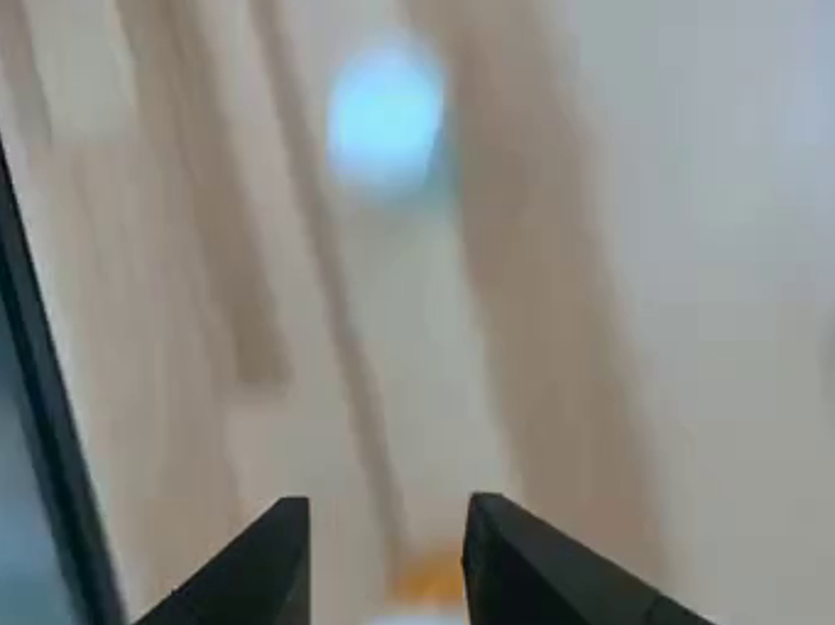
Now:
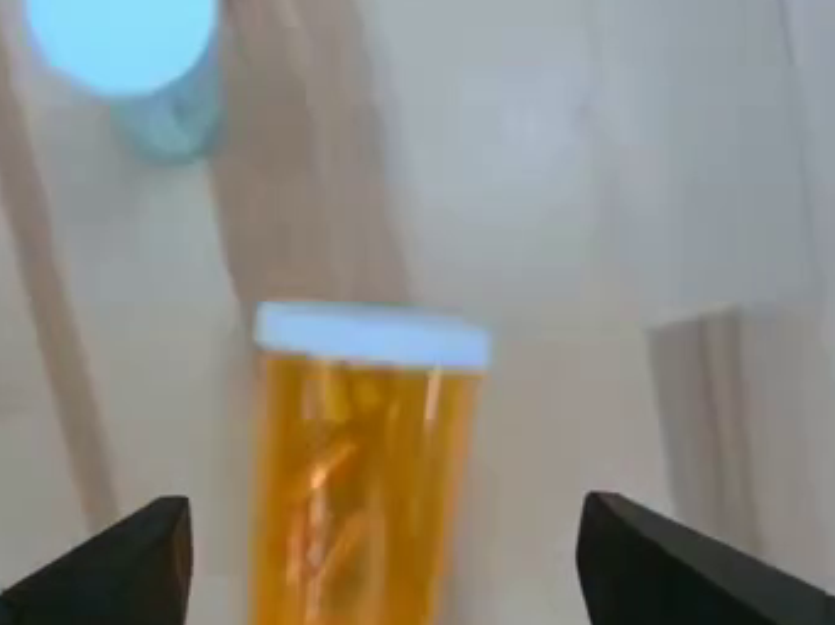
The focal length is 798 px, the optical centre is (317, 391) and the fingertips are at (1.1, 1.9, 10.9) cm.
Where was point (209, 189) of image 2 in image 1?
[455, 245]
